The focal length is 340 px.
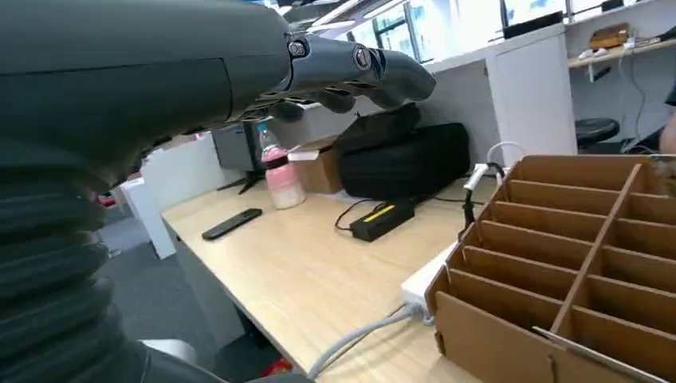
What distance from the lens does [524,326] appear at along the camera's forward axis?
0.255 meters

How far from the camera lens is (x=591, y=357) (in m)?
0.190
